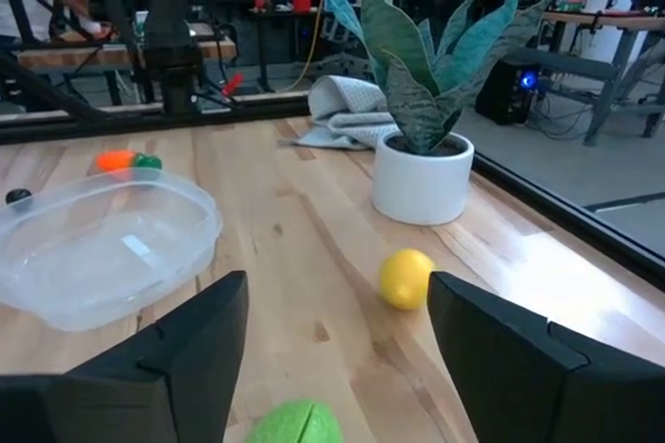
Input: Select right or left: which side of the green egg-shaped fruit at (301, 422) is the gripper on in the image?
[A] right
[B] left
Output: [A]
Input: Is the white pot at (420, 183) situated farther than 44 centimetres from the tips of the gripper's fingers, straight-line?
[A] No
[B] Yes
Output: [A]
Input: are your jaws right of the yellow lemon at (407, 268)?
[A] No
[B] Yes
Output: [A]
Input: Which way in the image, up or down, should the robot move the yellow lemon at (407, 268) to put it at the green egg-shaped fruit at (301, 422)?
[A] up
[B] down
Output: [B]
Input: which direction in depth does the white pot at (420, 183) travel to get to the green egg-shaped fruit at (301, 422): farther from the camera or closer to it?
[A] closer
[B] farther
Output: [A]
